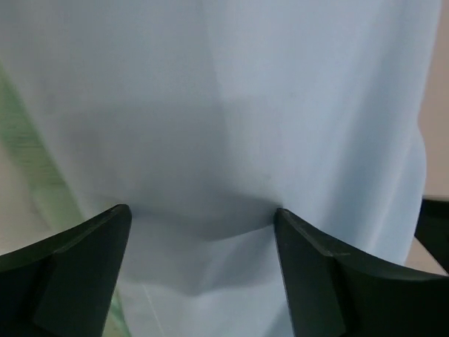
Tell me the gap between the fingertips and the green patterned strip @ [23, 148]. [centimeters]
Around 8.5 cm.
